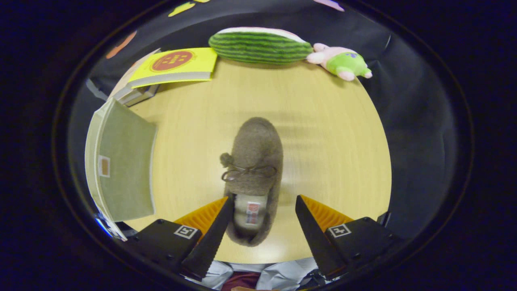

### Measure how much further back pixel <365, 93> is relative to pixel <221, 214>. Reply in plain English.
The range offset of pixel <365, 93> beyond pixel <221, 214> is 8 inches.

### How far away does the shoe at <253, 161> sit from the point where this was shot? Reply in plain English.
From the lens, the shoe at <253, 161> is about 7 inches away.

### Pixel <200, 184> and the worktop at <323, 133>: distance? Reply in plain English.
The distance of pixel <200, 184> from the worktop at <323, 133> is about 12 inches.

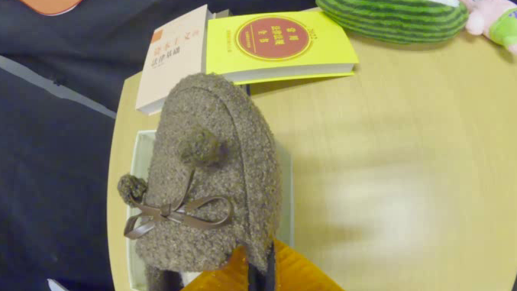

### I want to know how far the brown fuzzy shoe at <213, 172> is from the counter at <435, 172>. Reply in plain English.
From the brown fuzzy shoe at <213, 172> to the counter at <435, 172> it is 14 inches.

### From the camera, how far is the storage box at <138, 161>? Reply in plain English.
The camera is separated from the storage box at <138, 161> by 14 inches.

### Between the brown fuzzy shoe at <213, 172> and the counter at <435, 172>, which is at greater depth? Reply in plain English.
Comparing the counter at <435, 172> and the brown fuzzy shoe at <213, 172>, the more distant object is the counter.

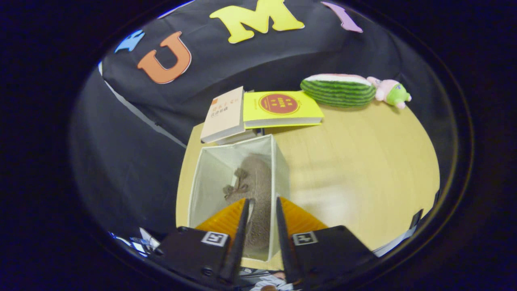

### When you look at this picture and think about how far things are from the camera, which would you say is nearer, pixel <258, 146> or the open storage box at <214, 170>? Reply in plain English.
For pixel <258, 146> versus the open storage box at <214, 170>, closer to the camera is pixel <258, 146>.

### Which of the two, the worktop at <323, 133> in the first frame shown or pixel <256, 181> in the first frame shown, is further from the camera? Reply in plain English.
Between the worktop at <323, 133> in the first frame shown and pixel <256, 181> in the first frame shown, the one lying at greater depth is the worktop at <323, 133> in the first frame shown.

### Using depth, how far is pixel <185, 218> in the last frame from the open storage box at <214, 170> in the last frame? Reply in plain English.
The distance separating pixel <185, 218> in the last frame and the open storage box at <214, 170> in the last frame is roughly 14 inches.

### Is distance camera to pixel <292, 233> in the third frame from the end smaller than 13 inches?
Yes

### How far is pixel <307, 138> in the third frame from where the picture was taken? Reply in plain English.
Relative to the camera, pixel <307, 138> in the third frame sits at a depth of 17 inches.

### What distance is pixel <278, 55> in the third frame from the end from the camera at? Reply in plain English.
The distance from the camera to pixel <278, 55> in the third frame from the end is 10 inches.

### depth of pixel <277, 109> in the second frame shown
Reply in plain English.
Seen from the camera, pixel <277, 109> in the second frame shown lies at a depth of 19 inches.

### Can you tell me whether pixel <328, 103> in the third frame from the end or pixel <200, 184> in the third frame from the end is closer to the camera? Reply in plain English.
Measured from the camera, the closer of pixel <328, 103> in the third frame from the end and pixel <200, 184> in the third frame from the end is pixel <200, 184> in the third frame from the end.

